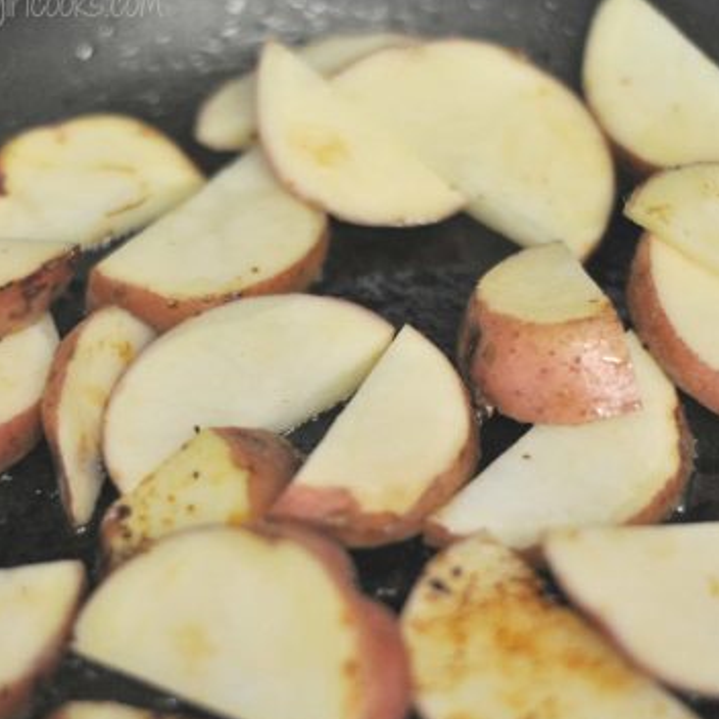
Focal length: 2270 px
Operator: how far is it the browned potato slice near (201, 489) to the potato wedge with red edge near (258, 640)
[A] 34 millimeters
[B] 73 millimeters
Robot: A
